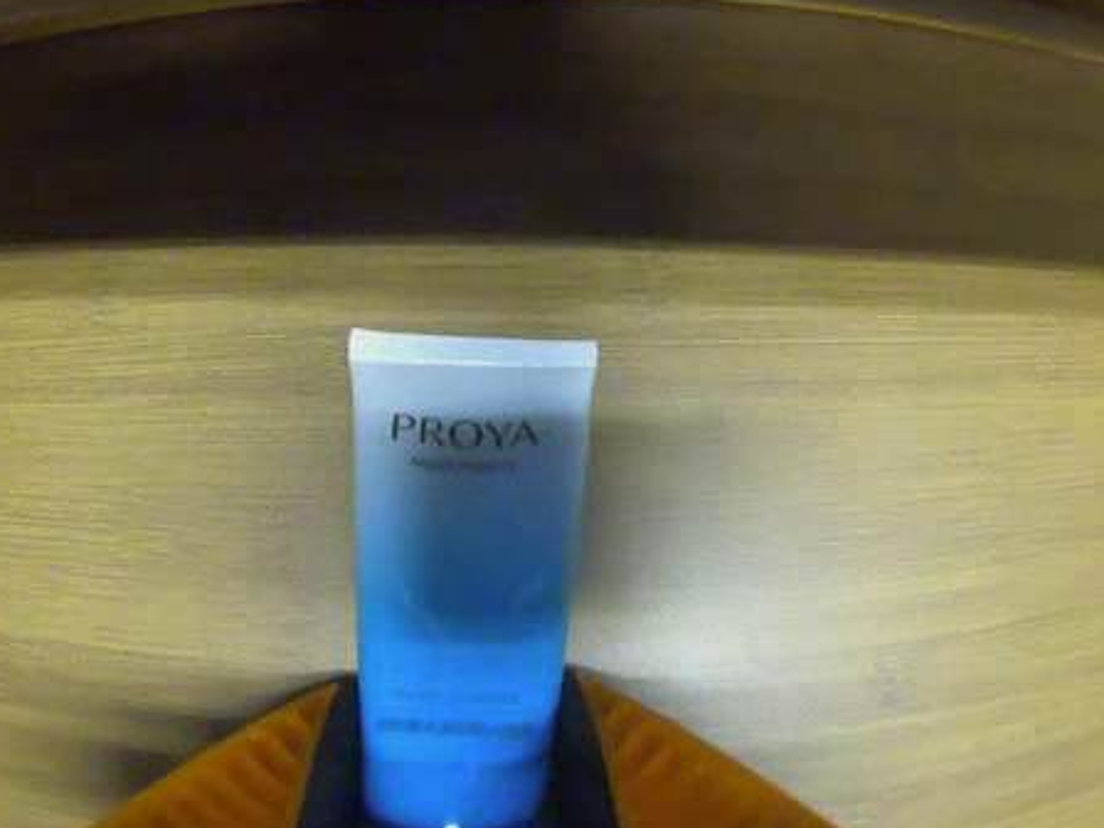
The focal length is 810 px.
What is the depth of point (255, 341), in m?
0.157
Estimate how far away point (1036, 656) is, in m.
0.133
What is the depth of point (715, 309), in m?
0.154
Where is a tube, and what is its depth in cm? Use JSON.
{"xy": [471, 405], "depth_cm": 11.9}
